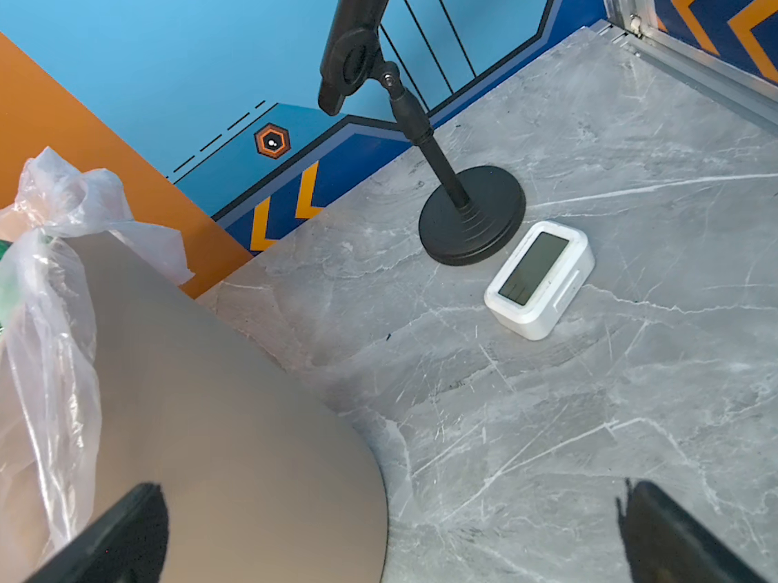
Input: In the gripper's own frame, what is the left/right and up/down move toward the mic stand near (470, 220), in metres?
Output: In the gripper frame, pointing the fingers straight at the mic stand near (470, 220) calls for a shift of 0.082 metres right and 0.103 metres down.
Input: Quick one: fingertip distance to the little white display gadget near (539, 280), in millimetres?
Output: The fingertips are 297 millimetres from the little white display gadget near (539, 280).
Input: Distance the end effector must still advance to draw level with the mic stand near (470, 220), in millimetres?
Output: About 357 millimetres.
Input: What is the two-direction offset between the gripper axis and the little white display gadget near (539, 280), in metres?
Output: The in-plane displacement from the gripper axis to the little white display gadget near (539, 280) amounts to 0.119 metres right and 0.104 metres down.
